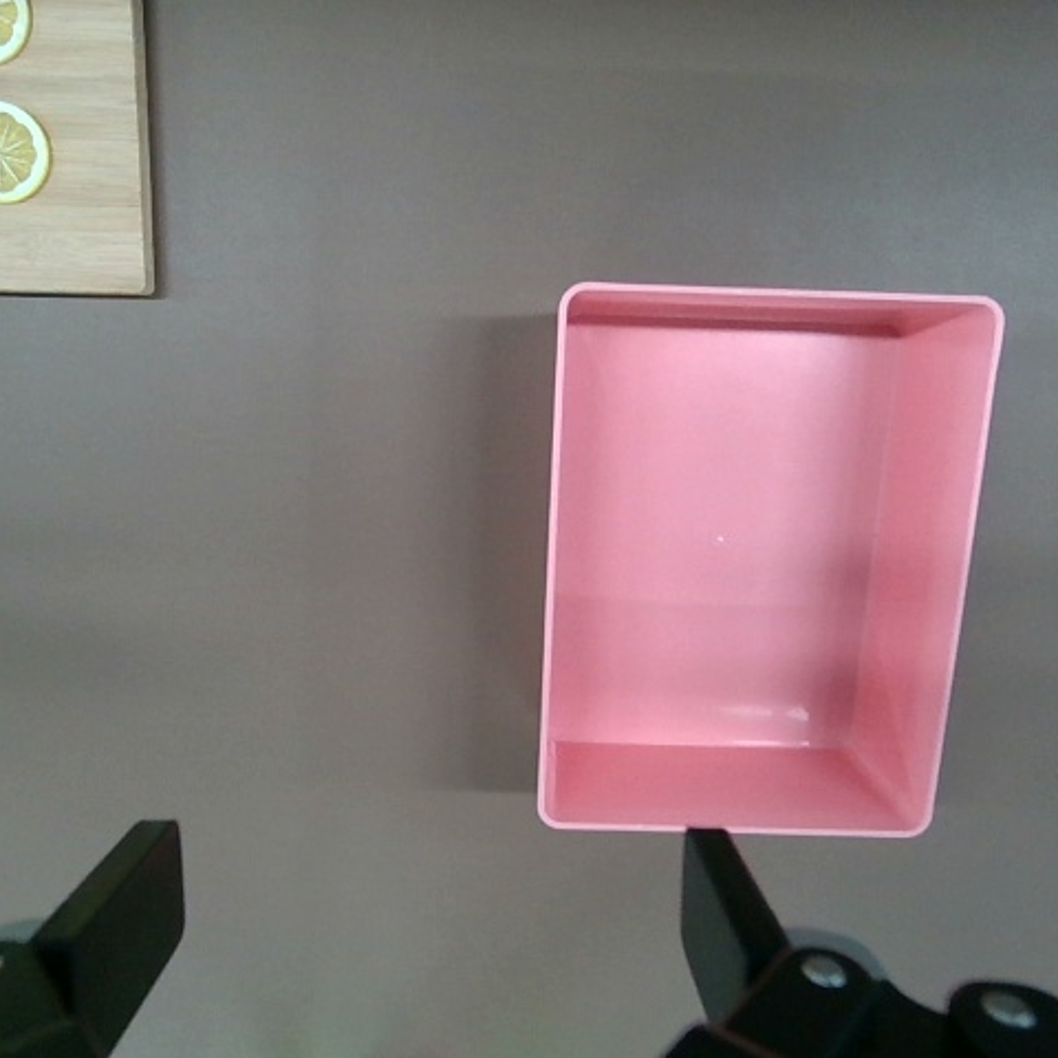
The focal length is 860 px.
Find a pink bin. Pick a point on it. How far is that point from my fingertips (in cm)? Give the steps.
Where the fingertips would meet: at (441, 843), depth: about 16.4 cm
Pink bin: at (772, 450), depth: about 57.0 cm
Forward = object depth - fingertip depth = 57.0 - 16.4 = 40.6 cm
Right of the fingertips: about 19.5 cm
Down from the fingertips: about -11.4 cm
Distance = sqrt(forward^2 + right^2 + down^2) = sqrt(40.6^2 + 19.5^2 + (-11.4)^2) = 46.5 cm
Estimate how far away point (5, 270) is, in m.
0.539
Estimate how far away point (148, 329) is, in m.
0.558
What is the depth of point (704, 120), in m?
0.530
